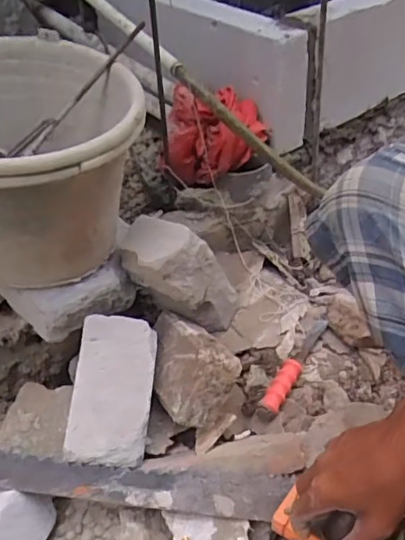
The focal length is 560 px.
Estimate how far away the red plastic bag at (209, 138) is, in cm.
98.0
